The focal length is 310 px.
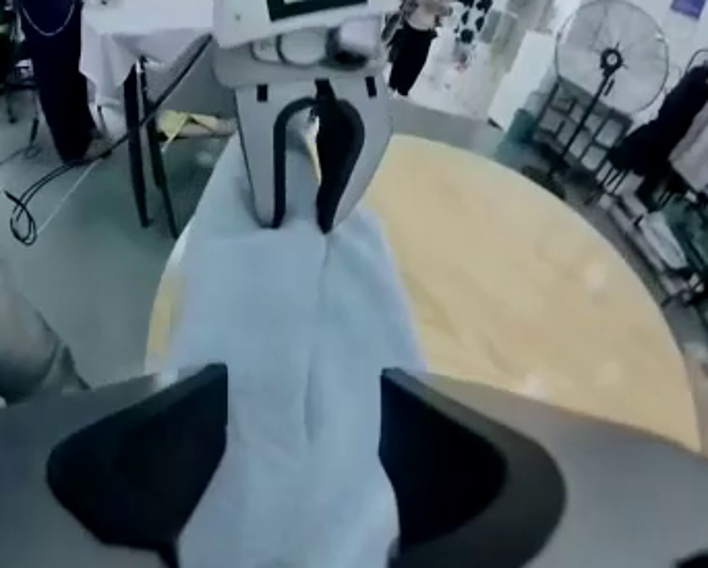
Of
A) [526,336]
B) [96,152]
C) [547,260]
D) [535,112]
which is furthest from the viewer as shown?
[535,112]

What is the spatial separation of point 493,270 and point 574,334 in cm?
10.5

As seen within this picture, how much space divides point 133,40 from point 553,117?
3.447 metres

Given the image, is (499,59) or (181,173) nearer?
(181,173)

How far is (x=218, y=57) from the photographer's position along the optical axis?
0.127 meters

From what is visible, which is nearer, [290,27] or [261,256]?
[290,27]

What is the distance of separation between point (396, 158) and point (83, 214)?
1.363m

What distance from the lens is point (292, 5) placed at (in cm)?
10.3

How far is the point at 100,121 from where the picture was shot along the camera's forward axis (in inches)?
53.03

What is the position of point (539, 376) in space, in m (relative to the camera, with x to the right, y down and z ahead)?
(0.154, 0.080, 0.250)

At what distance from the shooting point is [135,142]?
802 millimetres

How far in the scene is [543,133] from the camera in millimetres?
2749

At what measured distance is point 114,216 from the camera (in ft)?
3.483

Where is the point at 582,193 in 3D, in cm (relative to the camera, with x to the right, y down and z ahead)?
(203.1, -69.1, 240.3)

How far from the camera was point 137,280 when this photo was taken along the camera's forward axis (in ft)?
3.155

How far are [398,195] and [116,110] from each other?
2.142 metres

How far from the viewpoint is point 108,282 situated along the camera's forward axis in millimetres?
919
